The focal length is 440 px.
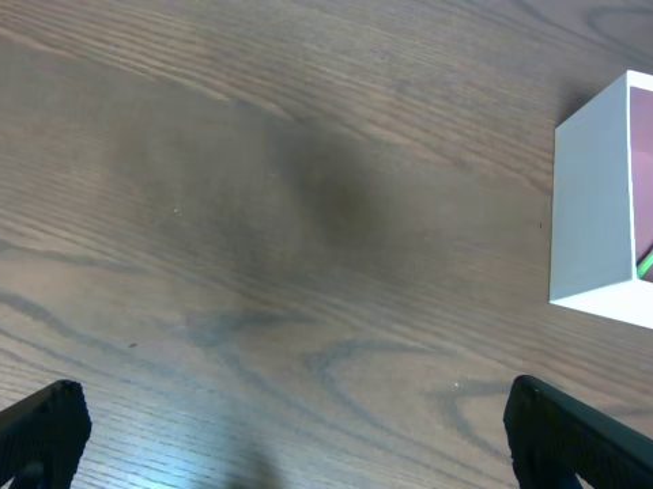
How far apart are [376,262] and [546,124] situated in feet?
0.801

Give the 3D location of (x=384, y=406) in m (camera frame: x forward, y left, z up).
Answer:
(0.359, -0.045, -0.130)

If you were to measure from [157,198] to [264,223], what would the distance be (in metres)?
0.097

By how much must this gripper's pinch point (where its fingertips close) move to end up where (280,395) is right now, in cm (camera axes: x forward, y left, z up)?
(25.2, 2.7, -8.6)

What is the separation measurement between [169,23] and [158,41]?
2.5cm

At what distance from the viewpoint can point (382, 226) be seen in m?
0.407

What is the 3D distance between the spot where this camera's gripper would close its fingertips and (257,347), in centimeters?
26.8

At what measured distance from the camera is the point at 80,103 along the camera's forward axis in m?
0.391

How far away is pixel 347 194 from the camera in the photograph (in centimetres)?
41.1

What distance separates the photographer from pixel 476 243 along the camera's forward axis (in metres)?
0.419

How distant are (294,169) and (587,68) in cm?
35.4

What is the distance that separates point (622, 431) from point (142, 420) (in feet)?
1.077

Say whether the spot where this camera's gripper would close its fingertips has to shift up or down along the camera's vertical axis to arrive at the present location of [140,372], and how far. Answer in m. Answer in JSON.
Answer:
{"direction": "down", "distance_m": 0.066}

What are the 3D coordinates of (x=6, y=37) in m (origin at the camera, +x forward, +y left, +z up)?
(0.399, 0.311, 0.202)

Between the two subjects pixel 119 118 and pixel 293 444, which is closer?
pixel 293 444

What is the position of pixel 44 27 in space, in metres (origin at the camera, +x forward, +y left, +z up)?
(0.409, 0.279, 0.215)

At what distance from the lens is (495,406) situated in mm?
375

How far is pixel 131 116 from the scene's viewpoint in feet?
1.301

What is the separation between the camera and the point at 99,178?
37.3cm

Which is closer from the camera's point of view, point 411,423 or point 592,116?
point 411,423

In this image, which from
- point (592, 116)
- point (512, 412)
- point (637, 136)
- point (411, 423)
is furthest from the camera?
point (637, 136)

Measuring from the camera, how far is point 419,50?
478 millimetres

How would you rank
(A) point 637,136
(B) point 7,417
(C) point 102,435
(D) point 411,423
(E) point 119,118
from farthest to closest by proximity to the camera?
(A) point 637,136 > (E) point 119,118 > (D) point 411,423 > (C) point 102,435 > (B) point 7,417

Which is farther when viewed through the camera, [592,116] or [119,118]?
[592,116]

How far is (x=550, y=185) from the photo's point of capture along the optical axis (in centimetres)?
45.3

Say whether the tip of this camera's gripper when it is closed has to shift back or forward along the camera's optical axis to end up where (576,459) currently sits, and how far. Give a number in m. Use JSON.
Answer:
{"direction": "back", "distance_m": 0.018}

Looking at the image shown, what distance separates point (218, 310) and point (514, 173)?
31.4 cm
